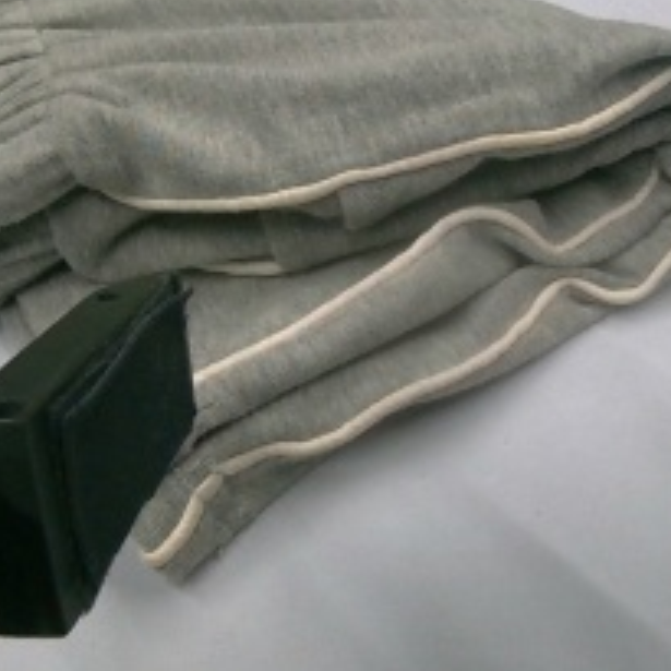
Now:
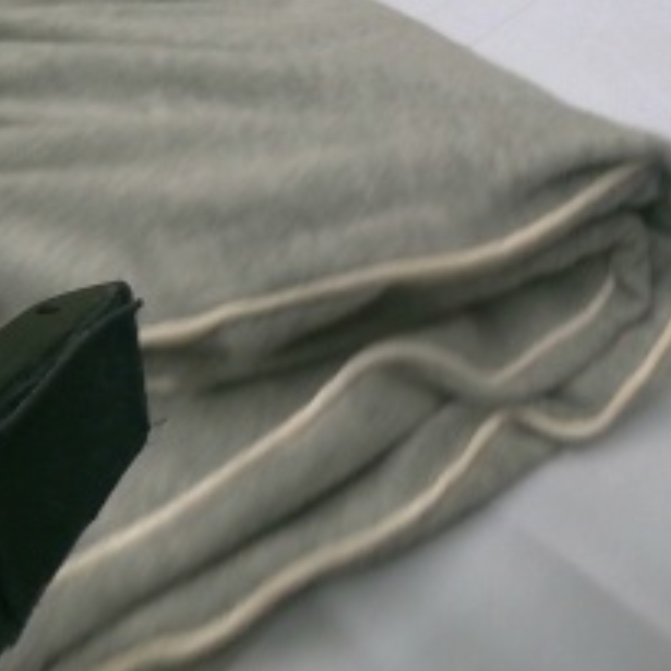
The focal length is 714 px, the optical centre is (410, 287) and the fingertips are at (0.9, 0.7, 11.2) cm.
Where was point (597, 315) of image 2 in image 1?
[645, 200]
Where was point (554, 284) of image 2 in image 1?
[603, 179]
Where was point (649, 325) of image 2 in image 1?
out of view
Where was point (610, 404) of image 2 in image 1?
[653, 272]
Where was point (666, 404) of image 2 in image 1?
out of view
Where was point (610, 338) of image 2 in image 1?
[655, 220]
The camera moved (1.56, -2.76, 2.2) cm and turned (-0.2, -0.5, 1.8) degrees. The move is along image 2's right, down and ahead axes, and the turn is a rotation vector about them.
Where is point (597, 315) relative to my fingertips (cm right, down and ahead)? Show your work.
Same point in image 1: (645, 200)
Lens distortion: small
Without the rotation = (645, 200) rotated by (0.2, 0.5, -1.8) degrees = (649, 190)
Shift in y = 190 - 315 = -125 px
Pixels from centre = 190 - 287 = -97 px
Depth = (focal length * move down - pixels from centre * move ahead) / shift = (714 * (-2.76) - (-97) * 2.2) / (-125) = (-1970.64 - (-213.4)) / (-125) = -1757.24 / (-125) = 14.1 cm
Right of the camera = (x - centre x) * depth / focal length = (597 - 410) * 14.1 / 714 = 3.7 cm
Down from the camera = (y - centre y) * depth / focal length = (315 - 287) * 14.1 / 714 = 0.6 cm
Offset = (right, down, depth) - fingertips = (3.7, 0.6, 14.1) - (0.9, 0.7, 11.2) = (2.8, -0.1, 2.9) cm
Would closing now pinch that exact spot? no
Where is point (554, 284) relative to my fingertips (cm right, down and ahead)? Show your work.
Same point in image 1: (603, 179)
Lens distortion: small
Without the rotation = (603, 179) rotated by (0.2, 0.5, -1.8) degrees = (606, 170)
Shift in y = 170 - 284 = -114 px
Pixels from centre = 170 - 287 = -117 px
Depth = (focal length * move down - pixels from centre * move ahead) / shift = (714 * (-2.76) - (-117) * 2.2) / (-114) = (-1970.64 - (-257.4)) / (-114) = -1713.24 / (-114) = 15.0 cm
Right of the camera = (x - centre x) * depth / focal length = (554 - 410) * 15.0 / 714 = 3.0 cm
Down from the camera = (y - centre y) * depth / focal length = (284 - 287) * 15.0 / 714 = -0.1 cm
Offset = (right, down, depth) - fingertips = (3.0, -0.1, 15.0) - (0.9, 0.7, 11.2) = (2.1, -0.8, 3.8) cm
Would closing now pinch that exact spot? no
